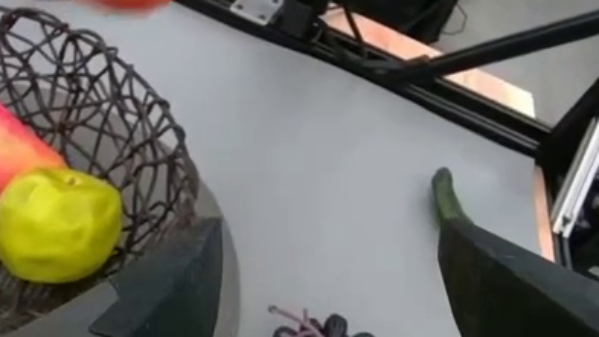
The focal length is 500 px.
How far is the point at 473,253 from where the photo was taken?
91mm

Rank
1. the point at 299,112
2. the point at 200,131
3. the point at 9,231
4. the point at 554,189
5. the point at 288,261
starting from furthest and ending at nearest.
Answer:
the point at 554,189, the point at 299,112, the point at 200,131, the point at 288,261, the point at 9,231

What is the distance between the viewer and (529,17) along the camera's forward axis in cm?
340.6

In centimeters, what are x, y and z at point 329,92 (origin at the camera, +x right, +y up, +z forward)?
(3.6, 9.2, 59.3)

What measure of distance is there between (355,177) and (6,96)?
12.69 inches

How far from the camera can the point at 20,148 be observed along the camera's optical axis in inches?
12.93

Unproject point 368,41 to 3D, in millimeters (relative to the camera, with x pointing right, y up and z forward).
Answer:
(98, 182, 710)

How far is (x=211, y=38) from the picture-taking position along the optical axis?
59.1 centimetres

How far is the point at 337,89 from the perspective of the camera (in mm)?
603

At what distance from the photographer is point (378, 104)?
23.93 inches

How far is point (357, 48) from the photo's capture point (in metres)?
0.64

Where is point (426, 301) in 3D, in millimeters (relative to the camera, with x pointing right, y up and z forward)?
(109, -115, 433)

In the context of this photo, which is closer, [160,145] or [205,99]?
[160,145]

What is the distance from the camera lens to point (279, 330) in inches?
13.32

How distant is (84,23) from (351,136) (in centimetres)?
32.2

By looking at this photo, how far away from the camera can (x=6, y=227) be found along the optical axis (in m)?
0.28

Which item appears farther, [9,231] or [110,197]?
[110,197]

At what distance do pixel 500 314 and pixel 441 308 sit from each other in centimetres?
37.5

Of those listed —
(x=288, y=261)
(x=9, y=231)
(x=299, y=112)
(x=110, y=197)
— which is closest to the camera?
(x=9, y=231)

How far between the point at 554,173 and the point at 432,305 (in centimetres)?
30.9

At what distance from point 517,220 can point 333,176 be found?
0.22 metres

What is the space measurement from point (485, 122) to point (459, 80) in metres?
0.10

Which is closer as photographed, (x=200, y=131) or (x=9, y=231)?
(x=9, y=231)
